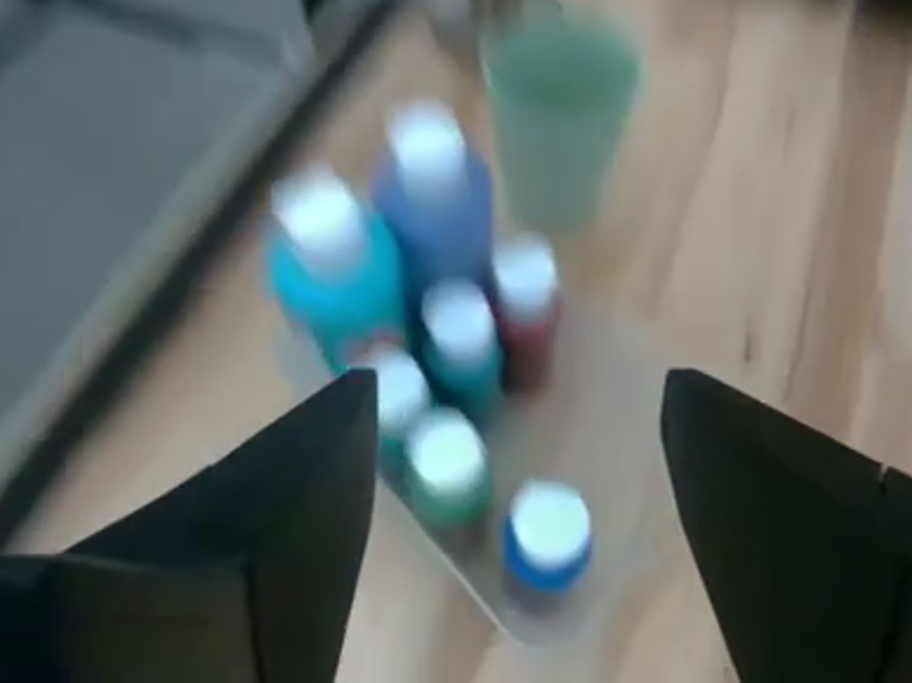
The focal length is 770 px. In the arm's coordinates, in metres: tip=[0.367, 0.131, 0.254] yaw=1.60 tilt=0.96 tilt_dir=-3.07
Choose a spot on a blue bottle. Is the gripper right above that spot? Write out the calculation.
Blue bottle: pixel (430, 194)
Going straight down, the gripper lands at: (529, 670)
Offset right in the image: about -0.032 m
Offset up in the image: about 0.142 m
Image right, in the arm's axes = (cos(yaw), sin(yaw)) = (cos(1.60), sin(1.60)) = (-0.029, 1.000)
Image up, in the arm's axes = (-sin(yaw), cos(yaw)) = (-1.000, -0.029)
Move = offset right * image right + offset up * image up = -0.032 * (-0.029, 1.000) + 0.142 * (-1.000, -0.029) = (-0.141, -0.036) m
Target = tip + move = (0.367, 0.131) + (-0.141, -0.036) = (0.226, 0.095) m
Length of the move = sqrt((-0.141)^2 + (-0.036)^2) = 0.146 m
Lined up (within 0.02 m)? 0.146 >= 0.02, so no
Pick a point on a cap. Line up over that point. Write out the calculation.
Cap: pixel (456, 309)
Going straight down, the gripper lands at: (529, 670)
Offset right in the image: about -0.025 m
Offset up in the image: about 0.119 m
Image right, in the arm's axes = (cos(yaw), sin(yaw)) = (cos(1.60), sin(1.60)) = (-0.029, 1.000)
Image up, in the arm's axes = (-sin(yaw), cos(yaw)) = (-1.000, -0.029)
Move = offset right * image right + offset up * image up = -0.025 * (-0.029, 1.000) + 0.119 * (-1.000, -0.029) = (-0.118, -0.028) m
Target = tip + move = (0.367, 0.131) + (-0.118, -0.028) = (0.249, 0.103) m
Length of the move = sqrt((-0.118)^2 + (-0.028)^2) = 0.121 m
Lined up to begin with (within 0.02 m)? 0.121 >= 0.02, so no
